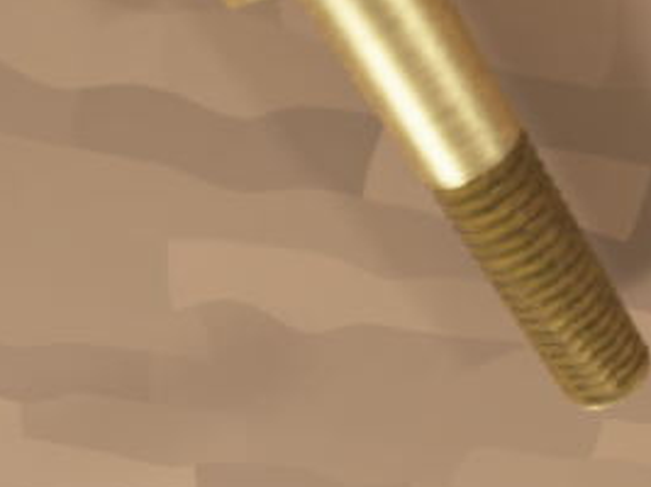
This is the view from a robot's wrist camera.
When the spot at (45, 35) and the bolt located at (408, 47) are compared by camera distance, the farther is the spot at (45, 35).
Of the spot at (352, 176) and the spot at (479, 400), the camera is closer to the spot at (352, 176).
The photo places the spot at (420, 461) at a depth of 21 cm.
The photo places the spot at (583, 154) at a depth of 16 cm.
